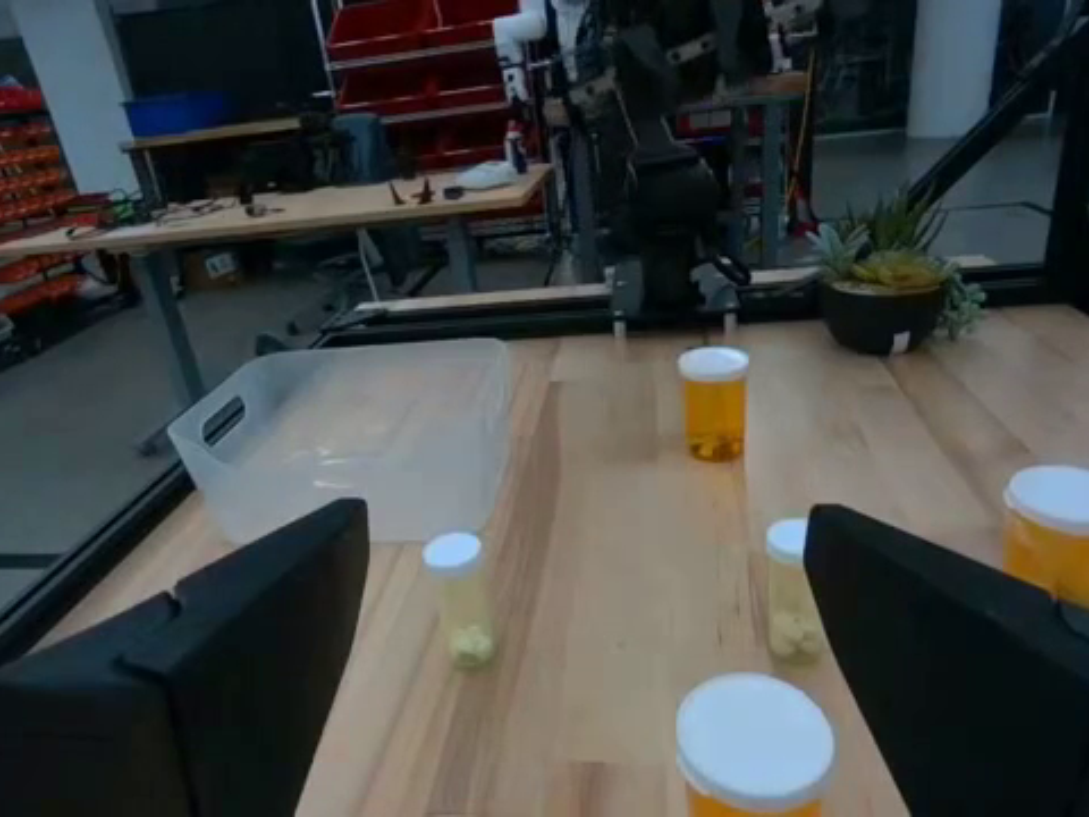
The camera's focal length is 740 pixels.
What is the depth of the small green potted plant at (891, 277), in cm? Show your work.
Actual span ~ 12.2 cm
Edge pixels: (864, 211), (919, 344)
Span in pixels = sqrt((919 - 864)**2 + (344 - 211)**2) = 144 px
Distance from the camera = focal length * actual span / span in pixels = 740 * 12.2 / 144 = 62.7 cm
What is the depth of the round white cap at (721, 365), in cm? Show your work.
Actual span ~ 4.3 cm
Edge pixels: (679, 365), (747, 365)
Span in pixels = 747 - 679 = 68 px
Distance from the camera = focal length * actual span / span in pixels = 740 * 4.3 / 68 = 46.8 cm
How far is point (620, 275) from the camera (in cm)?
77.4
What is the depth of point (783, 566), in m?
0.304
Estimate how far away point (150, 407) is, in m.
3.289
